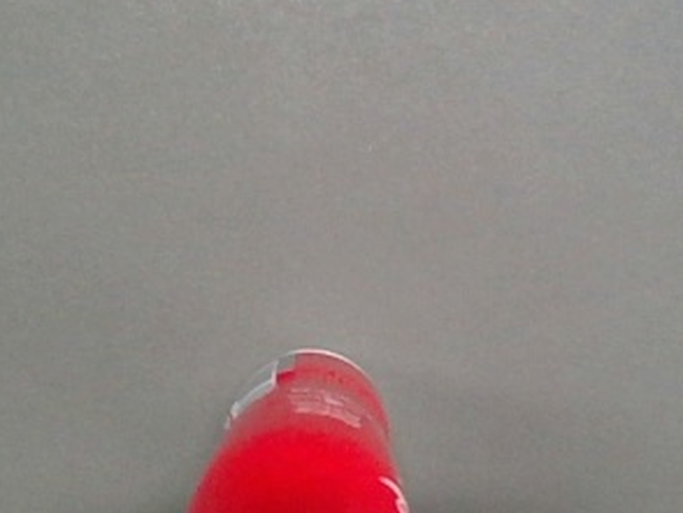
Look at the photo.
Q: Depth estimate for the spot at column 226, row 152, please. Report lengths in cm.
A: 29.9cm from the camera.
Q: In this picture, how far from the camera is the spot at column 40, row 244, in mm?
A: That's 299mm.
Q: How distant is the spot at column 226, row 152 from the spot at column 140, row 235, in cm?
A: 4.0cm
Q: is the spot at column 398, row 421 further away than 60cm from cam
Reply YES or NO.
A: NO
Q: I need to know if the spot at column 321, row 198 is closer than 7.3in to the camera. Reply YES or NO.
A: NO
